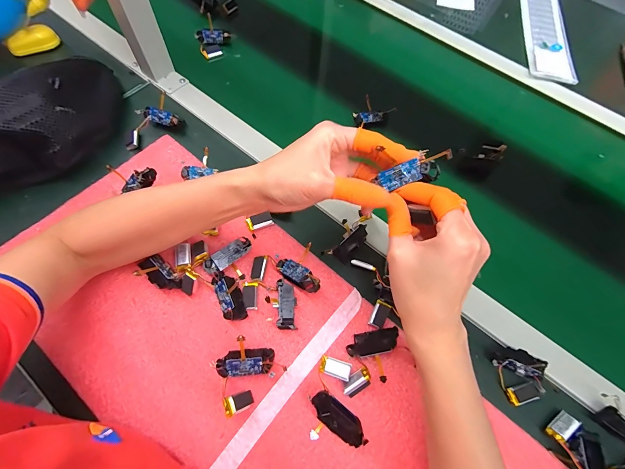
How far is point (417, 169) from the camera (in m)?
0.241
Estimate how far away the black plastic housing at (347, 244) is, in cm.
37.9
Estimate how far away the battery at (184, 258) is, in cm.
34.7
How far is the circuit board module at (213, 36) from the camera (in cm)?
53.6
